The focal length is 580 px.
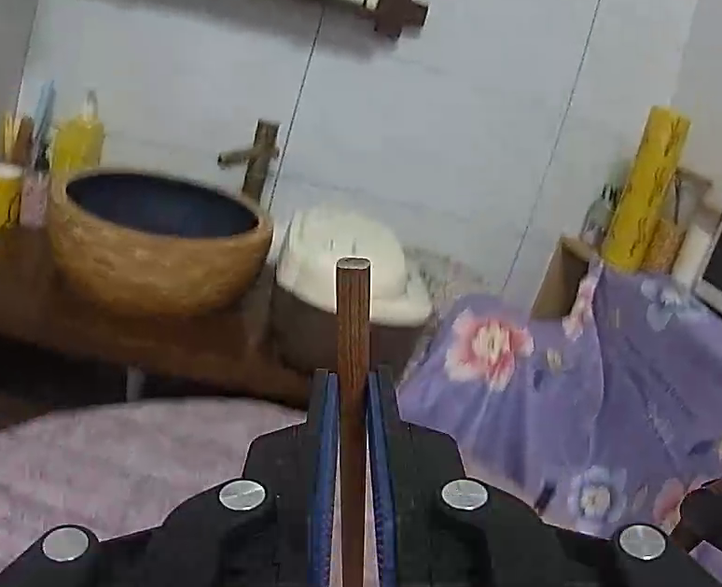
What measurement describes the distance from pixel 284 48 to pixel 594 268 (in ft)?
2.609

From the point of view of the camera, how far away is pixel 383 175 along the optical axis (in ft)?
3.953

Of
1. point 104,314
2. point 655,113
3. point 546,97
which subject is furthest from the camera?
point 546,97

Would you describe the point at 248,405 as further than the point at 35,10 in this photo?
No

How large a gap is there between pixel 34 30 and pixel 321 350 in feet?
2.859

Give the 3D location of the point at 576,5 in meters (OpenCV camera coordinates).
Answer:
(0.491, -0.639, 1.108)

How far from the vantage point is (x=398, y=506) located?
83 mm

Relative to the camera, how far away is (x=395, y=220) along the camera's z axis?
1251 millimetres

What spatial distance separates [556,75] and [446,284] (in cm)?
55.9

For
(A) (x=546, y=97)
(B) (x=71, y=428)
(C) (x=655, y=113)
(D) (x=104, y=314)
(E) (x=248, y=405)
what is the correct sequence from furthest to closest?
(A) (x=546, y=97) > (C) (x=655, y=113) > (D) (x=104, y=314) > (E) (x=248, y=405) > (B) (x=71, y=428)

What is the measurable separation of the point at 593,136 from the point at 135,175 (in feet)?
3.350

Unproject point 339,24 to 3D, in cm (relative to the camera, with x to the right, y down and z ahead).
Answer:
(-4.3, -53.4, 105.5)

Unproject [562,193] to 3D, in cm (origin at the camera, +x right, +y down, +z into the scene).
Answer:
(48.1, -23.1, 129.4)

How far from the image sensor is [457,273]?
1.155 meters

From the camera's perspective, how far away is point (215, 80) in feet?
3.468

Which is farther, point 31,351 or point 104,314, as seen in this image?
point 31,351

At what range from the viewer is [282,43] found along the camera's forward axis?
3.451 feet

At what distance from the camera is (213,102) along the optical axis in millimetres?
1075

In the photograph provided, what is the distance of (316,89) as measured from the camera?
43.41 inches

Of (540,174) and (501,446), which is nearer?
(501,446)

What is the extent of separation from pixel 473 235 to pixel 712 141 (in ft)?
2.015

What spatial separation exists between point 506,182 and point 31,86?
3.499 feet

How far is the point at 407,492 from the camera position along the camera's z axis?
8.6 centimetres
